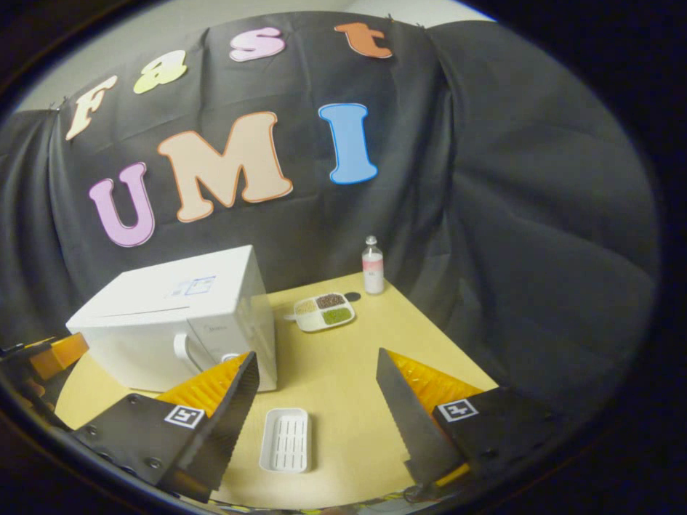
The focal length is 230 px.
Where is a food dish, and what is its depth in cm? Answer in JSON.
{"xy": [324, 311], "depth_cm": 60.2}
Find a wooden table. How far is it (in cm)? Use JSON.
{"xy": [342, 369], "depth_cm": 41.6}
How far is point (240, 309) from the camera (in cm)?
31.6
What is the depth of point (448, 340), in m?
0.406
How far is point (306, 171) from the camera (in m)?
0.624
